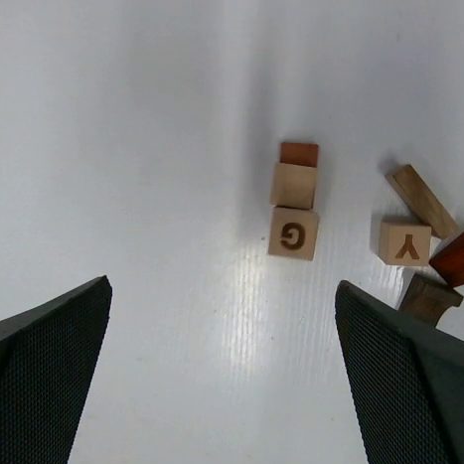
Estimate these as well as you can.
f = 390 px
Query: Turning the image 90 degrees clockwise, in which half would the brown plank at pixel (421, 199) land, top or bottom?
a. bottom
b. top
Result: a.
Query: If a conveyor moved the brown plank at pixel (421, 199) sideways until it reached the gripper, would it carry the brown plank at pixel (421, 199) left or right in the camera image?
a. left
b. right
Result: a.
